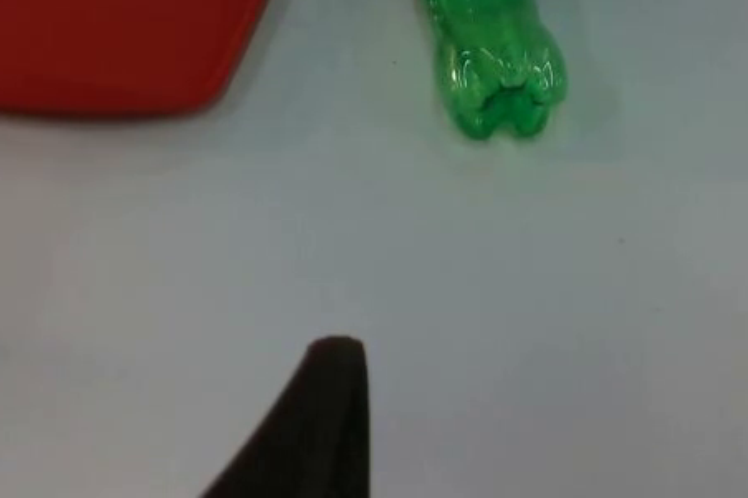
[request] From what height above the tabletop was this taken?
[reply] The lens's height over the tabletop is 38.7 centimeters.
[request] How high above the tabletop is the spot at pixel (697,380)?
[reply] Measured up from the tabletop, the spot at pixel (697,380) is at 0.0 centimeters.
